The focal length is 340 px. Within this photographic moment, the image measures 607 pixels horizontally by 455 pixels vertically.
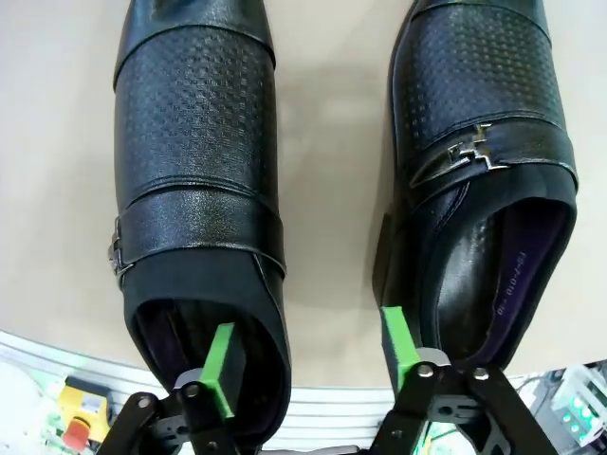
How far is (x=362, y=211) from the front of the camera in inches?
8.40

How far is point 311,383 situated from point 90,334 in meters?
0.182

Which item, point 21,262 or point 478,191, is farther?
point 21,262

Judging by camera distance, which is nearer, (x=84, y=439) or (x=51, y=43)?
(x=51, y=43)

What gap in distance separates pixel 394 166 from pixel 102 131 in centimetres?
17.7

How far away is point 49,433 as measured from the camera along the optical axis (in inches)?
14.48

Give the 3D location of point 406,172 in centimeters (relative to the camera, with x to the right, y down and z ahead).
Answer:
(4.9, -3.0, 16.5)

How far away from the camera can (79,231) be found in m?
0.196

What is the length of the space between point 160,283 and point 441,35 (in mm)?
176

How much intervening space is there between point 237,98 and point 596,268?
1.182ft

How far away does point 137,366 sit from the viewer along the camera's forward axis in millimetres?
239

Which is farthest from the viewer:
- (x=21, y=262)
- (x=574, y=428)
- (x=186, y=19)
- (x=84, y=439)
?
(x=574, y=428)

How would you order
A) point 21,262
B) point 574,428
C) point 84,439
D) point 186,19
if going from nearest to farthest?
point 186,19
point 21,262
point 84,439
point 574,428

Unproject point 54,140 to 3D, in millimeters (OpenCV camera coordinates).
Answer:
(-161, -59, 173)

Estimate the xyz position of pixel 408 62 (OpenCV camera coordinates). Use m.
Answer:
(0.055, -0.092, 0.165)

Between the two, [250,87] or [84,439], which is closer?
[250,87]

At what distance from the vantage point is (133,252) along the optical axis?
0.123m

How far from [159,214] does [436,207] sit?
11.6 cm

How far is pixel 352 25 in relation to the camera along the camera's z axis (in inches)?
6.75

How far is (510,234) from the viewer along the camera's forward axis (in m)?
0.166

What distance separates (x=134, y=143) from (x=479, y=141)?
0.146 m

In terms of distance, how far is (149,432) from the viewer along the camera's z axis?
0.087m

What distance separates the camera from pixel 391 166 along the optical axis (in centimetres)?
20.5
